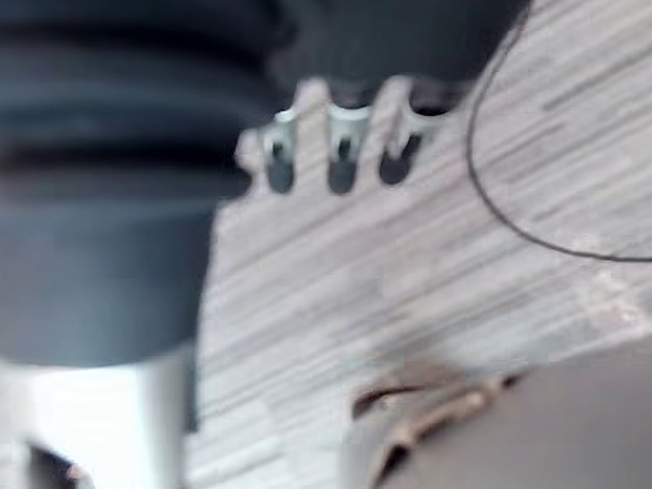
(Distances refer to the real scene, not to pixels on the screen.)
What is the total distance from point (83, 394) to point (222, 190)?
0.300 feet

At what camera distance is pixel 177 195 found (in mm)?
67

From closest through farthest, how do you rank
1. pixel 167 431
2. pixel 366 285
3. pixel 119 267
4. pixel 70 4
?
pixel 70 4 → pixel 119 267 → pixel 167 431 → pixel 366 285

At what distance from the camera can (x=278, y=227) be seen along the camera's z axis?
61.2 cm

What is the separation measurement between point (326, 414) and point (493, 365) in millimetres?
219

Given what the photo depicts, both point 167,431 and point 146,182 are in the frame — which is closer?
point 146,182

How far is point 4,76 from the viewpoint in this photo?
0.211 feet

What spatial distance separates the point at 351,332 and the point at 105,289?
18.00 inches

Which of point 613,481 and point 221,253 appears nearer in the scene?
point 613,481

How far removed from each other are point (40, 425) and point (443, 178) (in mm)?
537

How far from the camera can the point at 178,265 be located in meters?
0.096

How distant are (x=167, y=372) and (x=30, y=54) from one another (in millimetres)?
95

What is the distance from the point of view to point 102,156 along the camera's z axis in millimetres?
78

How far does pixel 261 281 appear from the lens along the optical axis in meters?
0.593

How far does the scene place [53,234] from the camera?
85 mm

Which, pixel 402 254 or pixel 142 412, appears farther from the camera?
pixel 402 254

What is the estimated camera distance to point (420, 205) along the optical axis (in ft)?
1.838

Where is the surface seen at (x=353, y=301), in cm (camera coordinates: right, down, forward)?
(3.7, 7.9, 54.3)

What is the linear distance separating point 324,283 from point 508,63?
0.390 m

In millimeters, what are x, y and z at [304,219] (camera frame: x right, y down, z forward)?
(-35, -37, 603)

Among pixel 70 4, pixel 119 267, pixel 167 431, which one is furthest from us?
pixel 167 431

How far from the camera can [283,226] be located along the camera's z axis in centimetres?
61.1

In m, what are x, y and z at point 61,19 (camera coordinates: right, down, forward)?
(-0.046, -0.039, 0.066)
